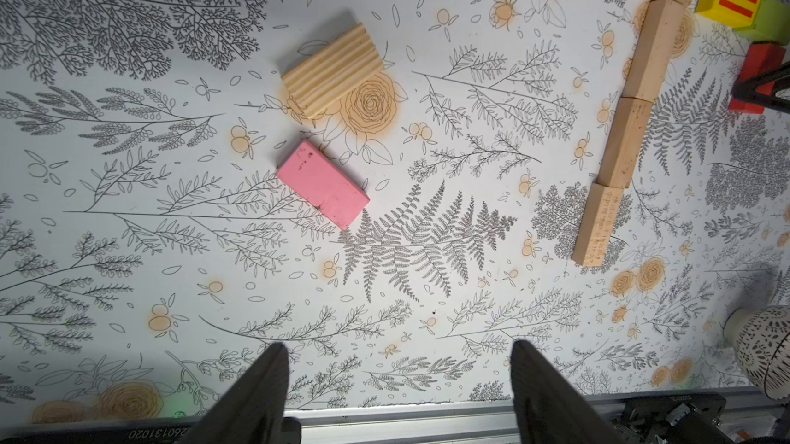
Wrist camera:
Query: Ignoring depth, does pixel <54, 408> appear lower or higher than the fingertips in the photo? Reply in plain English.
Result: In the photo, pixel <54, 408> appears lower than the fingertips.
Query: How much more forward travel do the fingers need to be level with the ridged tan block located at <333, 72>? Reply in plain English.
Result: 0.141 m along the approach axis.
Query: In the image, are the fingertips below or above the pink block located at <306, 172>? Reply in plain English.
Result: In the image, the fingertips are below the pink block located at <306, 172>.
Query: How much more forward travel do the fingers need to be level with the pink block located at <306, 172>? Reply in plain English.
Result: 0.123 m along the approach axis.
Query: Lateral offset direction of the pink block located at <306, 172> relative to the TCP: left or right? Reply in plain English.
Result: Left, that's it.
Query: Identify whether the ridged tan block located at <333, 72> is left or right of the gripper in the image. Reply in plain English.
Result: Left for the ridged tan block located at <333, 72>.
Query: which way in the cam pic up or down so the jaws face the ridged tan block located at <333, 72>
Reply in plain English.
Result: Up from the camera's view.
